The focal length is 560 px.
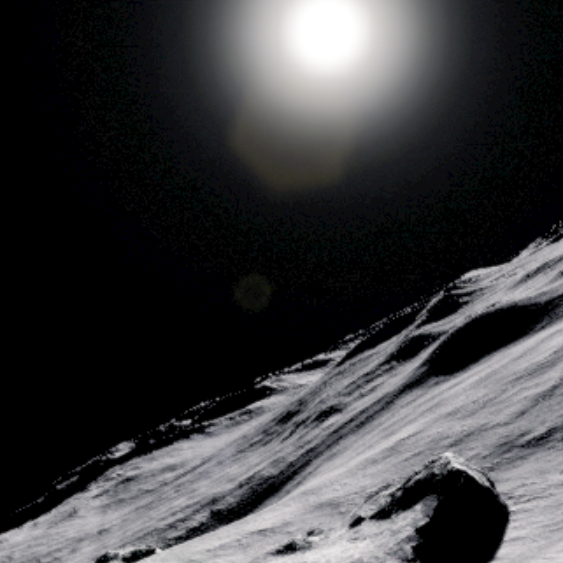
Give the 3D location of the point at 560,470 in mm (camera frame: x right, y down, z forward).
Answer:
(23524, 16667, 47980)

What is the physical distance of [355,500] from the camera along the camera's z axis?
67928mm

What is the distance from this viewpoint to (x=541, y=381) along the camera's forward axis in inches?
3156

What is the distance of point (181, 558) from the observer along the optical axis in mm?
70715

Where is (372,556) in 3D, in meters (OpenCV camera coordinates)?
(6.45, 20.00, 38.26)

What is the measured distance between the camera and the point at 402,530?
4147 cm

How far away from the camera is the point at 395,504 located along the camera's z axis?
1939 inches

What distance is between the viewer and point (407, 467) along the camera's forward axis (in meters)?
72.8

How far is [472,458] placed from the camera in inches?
2488

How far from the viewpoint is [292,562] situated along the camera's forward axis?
46710 mm

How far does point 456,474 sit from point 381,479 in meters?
30.2

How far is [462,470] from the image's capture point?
44.9 meters

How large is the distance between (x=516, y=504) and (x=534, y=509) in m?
3.19

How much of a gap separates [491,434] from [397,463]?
14909 mm

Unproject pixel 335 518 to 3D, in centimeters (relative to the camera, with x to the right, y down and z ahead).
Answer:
(627, 2847, 6344)
